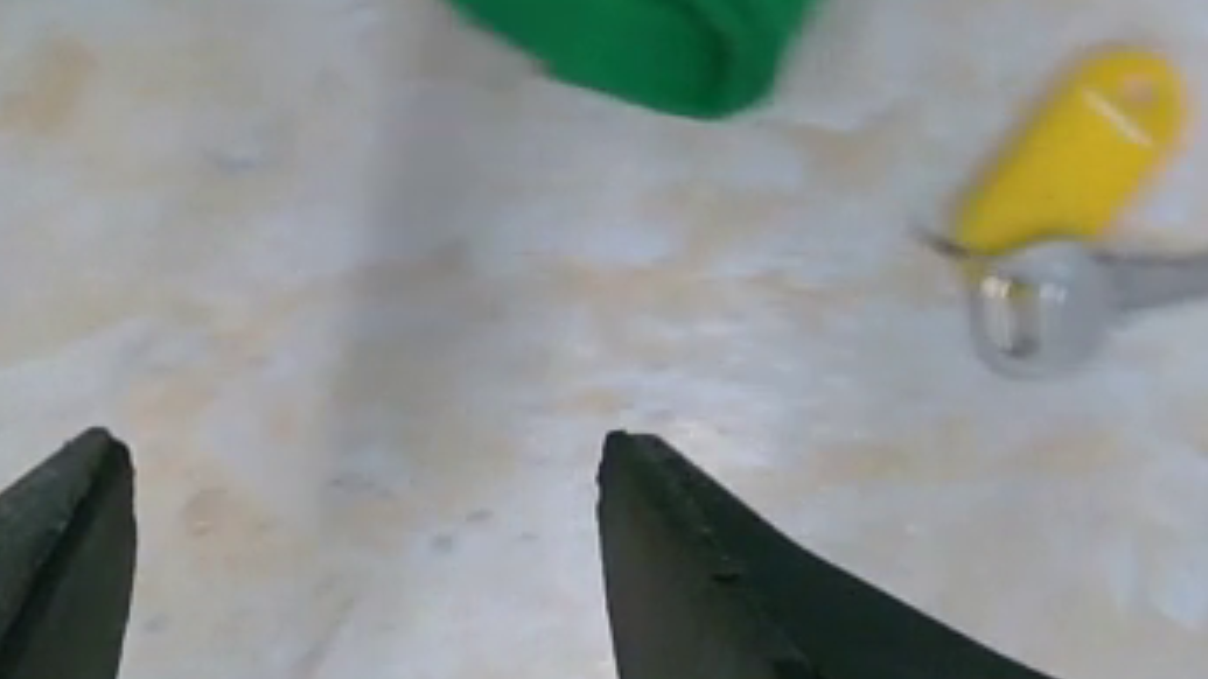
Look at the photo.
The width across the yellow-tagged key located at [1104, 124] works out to 2.3 centimetres.
